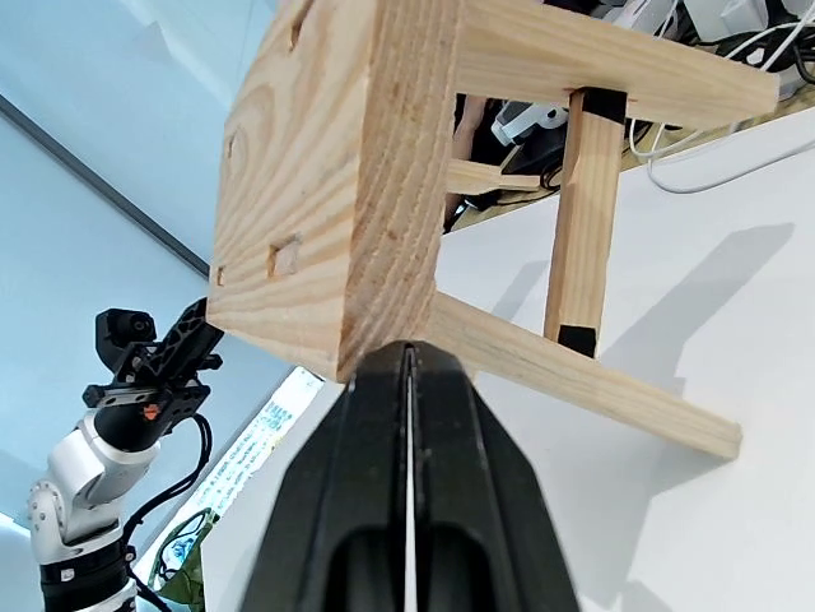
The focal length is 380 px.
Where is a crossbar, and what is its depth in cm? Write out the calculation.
Location: (580, 225)
Endpoints: (557, 222), (612, 229)
Span in pixels = √((612 − 557)² + (229 − 222)²) = 55 px
Real span ≈ 2.4 cm
Depth = focal length × real span / span in pixels = 380 × 2.4 / 55 = 16.6 cm
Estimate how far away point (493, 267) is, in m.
0.547
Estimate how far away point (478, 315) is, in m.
0.133
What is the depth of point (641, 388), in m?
0.168
